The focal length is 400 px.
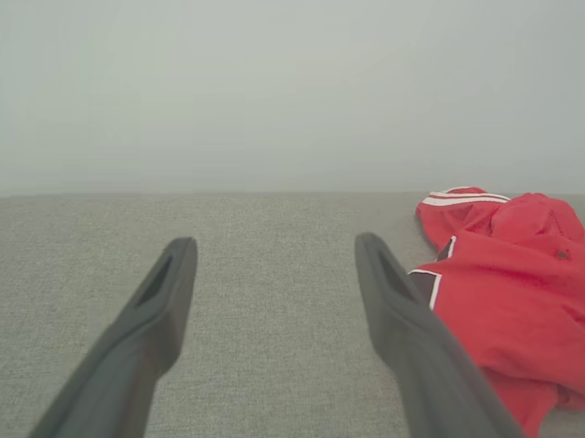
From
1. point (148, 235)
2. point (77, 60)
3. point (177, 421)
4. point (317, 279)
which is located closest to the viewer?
point (177, 421)

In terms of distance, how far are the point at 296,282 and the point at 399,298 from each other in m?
0.248

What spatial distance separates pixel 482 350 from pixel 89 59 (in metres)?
0.567

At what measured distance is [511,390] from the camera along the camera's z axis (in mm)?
211

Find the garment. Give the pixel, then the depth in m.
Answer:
(544, 296), 0.231 m

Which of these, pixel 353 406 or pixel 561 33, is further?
pixel 561 33

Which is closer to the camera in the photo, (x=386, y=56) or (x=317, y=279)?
(x=317, y=279)

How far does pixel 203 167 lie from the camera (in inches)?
24.63

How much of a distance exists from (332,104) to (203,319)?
1.341 feet

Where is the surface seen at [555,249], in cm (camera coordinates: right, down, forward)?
(16.7, 2.0, 25.1)

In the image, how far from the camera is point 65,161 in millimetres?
599

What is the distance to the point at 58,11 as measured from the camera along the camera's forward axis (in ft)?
1.634

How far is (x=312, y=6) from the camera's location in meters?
0.526

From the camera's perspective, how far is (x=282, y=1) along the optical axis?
0.519 meters

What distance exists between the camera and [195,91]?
56.6 cm

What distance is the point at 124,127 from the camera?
58.1 centimetres

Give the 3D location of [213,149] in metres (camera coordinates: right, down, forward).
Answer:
(-0.120, -0.105, 0.612)

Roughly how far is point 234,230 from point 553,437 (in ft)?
0.955
